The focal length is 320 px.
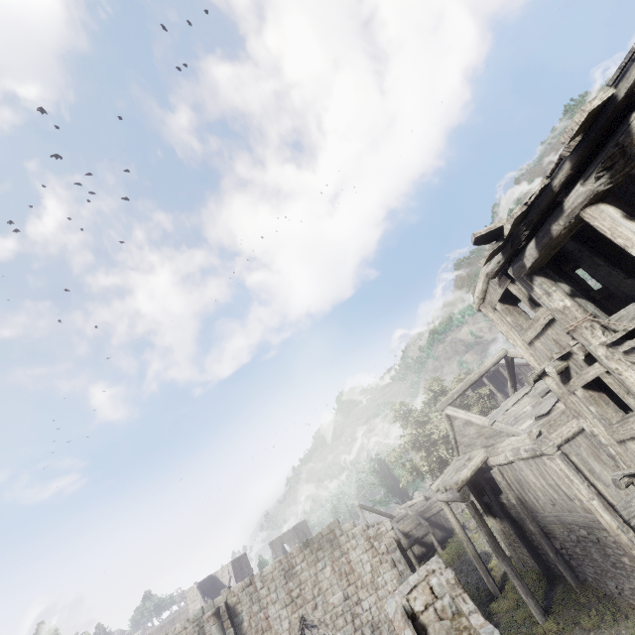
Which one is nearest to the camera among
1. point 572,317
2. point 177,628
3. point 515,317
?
point 572,317

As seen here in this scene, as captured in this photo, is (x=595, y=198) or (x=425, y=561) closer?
(x=595, y=198)

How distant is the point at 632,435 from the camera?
704cm

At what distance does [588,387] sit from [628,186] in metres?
4.67

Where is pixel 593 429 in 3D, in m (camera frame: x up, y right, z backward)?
(-2.80, 6.93, -7.96)

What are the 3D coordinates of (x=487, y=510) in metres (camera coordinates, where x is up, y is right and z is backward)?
(-10.95, 9.66, -18.02)

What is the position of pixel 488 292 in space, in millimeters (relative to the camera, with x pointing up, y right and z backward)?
(745, 5037, -9344)

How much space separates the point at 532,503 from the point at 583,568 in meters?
2.42

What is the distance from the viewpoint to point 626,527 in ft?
31.7

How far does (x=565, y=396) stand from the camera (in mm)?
8383

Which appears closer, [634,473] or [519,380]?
[634,473]

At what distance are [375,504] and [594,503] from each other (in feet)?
138

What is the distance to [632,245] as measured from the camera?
5348 millimetres

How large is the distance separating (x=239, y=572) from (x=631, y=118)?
5364 cm

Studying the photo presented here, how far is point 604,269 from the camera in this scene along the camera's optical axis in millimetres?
7656

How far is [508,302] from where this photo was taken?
9.10m

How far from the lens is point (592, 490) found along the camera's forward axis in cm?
1023

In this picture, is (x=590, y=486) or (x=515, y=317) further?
(x=590, y=486)

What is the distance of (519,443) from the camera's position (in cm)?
1238

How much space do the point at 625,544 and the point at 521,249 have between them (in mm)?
9596

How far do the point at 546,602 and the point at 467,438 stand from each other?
6.88m

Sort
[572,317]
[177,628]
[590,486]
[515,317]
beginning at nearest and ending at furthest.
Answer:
[572,317]
[515,317]
[590,486]
[177,628]

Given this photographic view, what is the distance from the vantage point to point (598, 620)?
10688 mm
